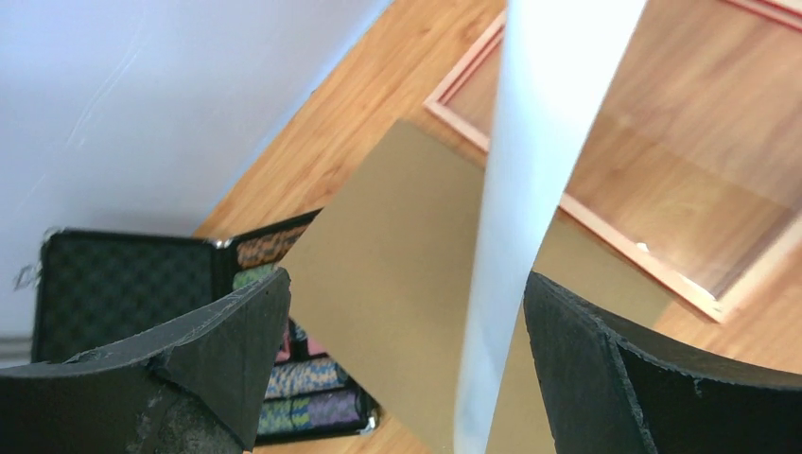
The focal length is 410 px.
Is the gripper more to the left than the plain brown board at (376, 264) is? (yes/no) no
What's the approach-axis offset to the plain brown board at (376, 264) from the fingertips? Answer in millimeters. 219 mm
